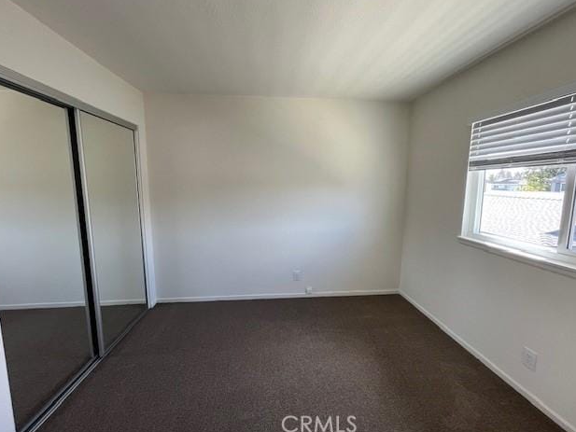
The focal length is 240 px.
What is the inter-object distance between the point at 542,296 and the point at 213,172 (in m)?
3.05

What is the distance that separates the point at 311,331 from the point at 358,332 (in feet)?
1.56

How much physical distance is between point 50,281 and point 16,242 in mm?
448

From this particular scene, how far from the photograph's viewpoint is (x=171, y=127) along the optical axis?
2.82 m

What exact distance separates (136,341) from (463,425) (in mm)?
2628

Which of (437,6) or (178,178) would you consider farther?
(178,178)

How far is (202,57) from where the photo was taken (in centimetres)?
195

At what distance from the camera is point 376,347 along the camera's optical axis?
7.30 feet

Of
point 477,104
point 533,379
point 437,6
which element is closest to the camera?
point 437,6

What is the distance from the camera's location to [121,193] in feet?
8.02

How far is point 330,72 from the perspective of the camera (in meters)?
2.21

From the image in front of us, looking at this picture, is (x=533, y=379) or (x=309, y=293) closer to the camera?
(x=533, y=379)

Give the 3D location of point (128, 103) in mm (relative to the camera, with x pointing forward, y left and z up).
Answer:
(2465, 1610, 1141)

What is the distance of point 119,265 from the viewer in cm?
244

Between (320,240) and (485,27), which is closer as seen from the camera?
(485,27)

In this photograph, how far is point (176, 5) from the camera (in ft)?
4.51

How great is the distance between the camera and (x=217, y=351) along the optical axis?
85.8 inches

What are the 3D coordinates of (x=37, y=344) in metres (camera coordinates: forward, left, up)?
(2.09, 2.11, -1.09)

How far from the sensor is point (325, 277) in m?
3.21

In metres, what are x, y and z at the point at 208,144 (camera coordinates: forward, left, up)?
(2.86, 0.93, 0.84)

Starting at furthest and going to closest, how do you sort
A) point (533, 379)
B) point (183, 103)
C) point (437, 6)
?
point (183, 103) → point (533, 379) → point (437, 6)

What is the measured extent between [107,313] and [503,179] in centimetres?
359

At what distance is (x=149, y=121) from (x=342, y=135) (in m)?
2.25
